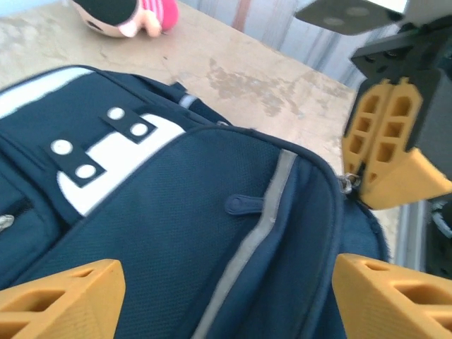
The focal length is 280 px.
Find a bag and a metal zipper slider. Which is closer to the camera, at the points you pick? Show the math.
Bag: pixel (129, 180), depth ≈ 22.2 cm
Metal zipper slider: pixel (349, 181), depth ≈ 15.5 cm
Compare the depths: 15.5 < 22.2
Closer to the camera: metal zipper slider
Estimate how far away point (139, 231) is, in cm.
20.0
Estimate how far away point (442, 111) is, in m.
0.123
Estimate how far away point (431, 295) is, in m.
0.069
